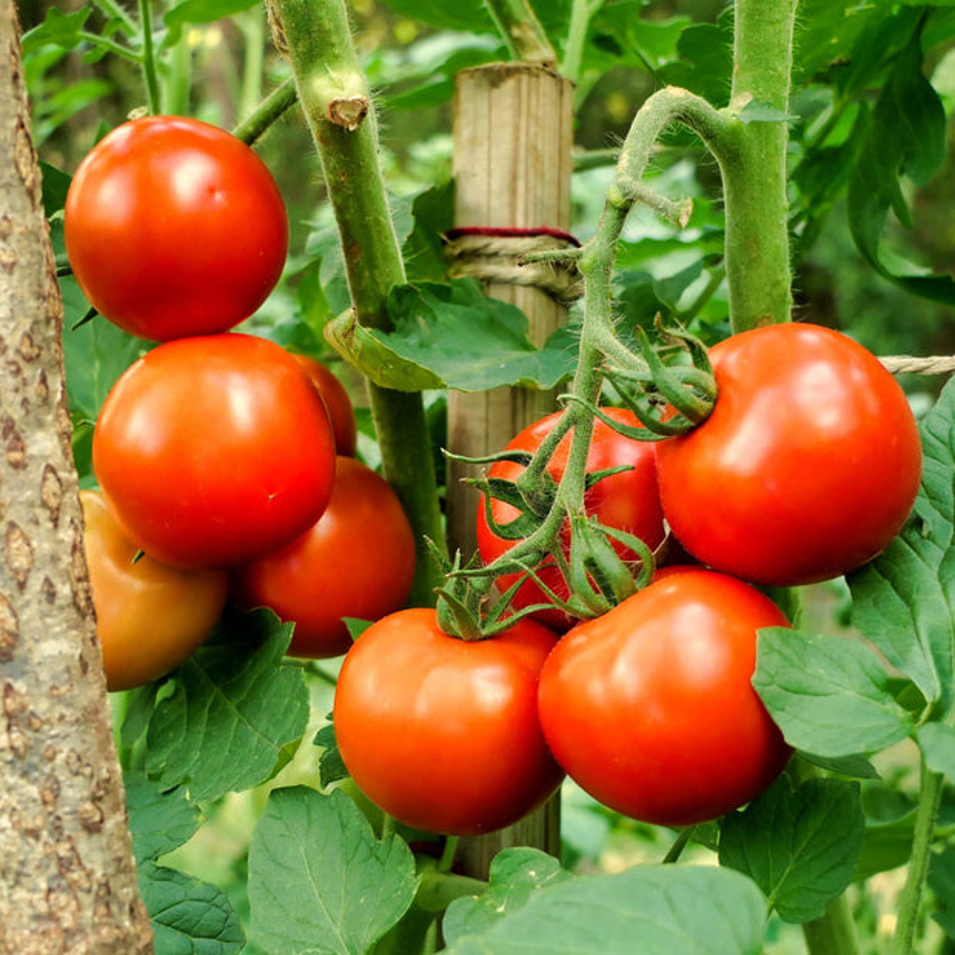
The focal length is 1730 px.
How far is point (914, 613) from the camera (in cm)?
46.6
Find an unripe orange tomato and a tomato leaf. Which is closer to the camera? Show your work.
Unripe orange tomato: pixel (144, 603), depth: about 53.8 cm
Tomato leaf: pixel (918, 572), depth: about 47.2 cm
Comparison: 47.2 < 53.8
Closer to the camera: tomato leaf
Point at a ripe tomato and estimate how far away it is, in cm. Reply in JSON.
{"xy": [792, 459], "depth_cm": 43.8}
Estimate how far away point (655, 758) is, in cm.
43.9
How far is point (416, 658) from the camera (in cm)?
47.5
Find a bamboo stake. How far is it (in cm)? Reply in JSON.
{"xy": [504, 199], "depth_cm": 61.2}
